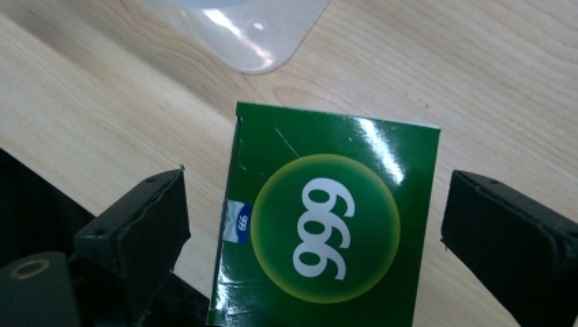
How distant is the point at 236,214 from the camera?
10.6 cm

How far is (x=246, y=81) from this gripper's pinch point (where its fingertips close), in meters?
0.103

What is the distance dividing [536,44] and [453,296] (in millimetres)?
159

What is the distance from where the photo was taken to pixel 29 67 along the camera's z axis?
197 millimetres

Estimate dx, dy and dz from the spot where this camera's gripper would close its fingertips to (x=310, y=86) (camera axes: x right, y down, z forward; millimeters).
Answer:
(5, -57, 72)

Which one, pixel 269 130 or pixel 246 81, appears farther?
pixel 246 81

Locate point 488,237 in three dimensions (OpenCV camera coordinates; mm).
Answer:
(53, 19, 77)

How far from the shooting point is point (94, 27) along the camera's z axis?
19.4 centimetres

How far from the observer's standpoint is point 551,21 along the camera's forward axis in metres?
0.175

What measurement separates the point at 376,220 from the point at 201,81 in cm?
14.2

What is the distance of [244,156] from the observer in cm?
10.7

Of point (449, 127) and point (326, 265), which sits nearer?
point (326, 265)

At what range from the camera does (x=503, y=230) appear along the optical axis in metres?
0.072

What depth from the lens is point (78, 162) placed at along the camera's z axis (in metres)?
0.194

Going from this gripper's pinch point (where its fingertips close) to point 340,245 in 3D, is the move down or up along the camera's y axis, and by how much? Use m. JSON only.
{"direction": "down", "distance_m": 0.020}

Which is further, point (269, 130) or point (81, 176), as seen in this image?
point (81, 176)

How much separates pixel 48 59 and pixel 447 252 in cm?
28.5

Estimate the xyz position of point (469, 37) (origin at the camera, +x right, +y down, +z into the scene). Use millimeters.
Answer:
(110, -77, 178)

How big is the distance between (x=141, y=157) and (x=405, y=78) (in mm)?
175

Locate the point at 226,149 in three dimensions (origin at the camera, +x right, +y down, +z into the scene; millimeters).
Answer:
(-39, -10, 188)

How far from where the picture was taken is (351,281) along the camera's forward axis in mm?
103

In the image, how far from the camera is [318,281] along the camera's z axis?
10.4cm

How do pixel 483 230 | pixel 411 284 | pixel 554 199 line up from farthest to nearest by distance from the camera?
pixel 554 199 → pixel 411 284 → pixel 483 230

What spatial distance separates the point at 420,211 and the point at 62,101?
0.225 m

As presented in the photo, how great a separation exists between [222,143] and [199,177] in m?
0.026

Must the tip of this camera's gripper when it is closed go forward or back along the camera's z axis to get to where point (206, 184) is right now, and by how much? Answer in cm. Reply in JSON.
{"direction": "forward", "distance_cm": 7.6}

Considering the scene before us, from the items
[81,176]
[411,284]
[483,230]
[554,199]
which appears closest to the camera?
[483,230]
